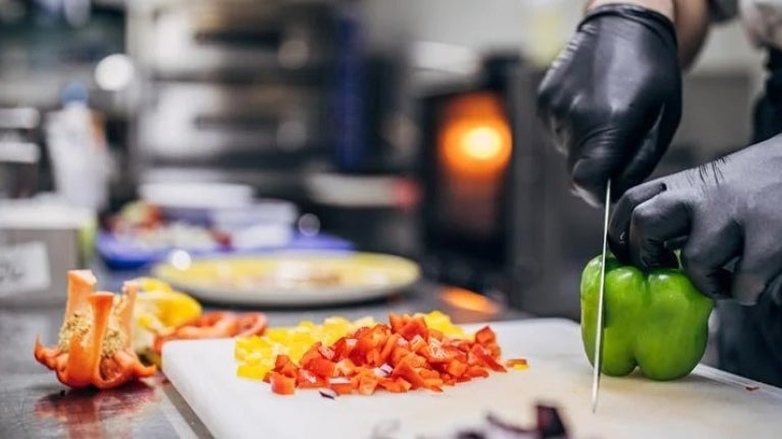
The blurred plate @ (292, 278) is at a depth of 1.624m.
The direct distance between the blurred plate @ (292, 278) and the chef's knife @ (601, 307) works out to 0.551m.
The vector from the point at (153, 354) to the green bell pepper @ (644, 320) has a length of 0.394m.
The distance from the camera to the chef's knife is 1.137m.
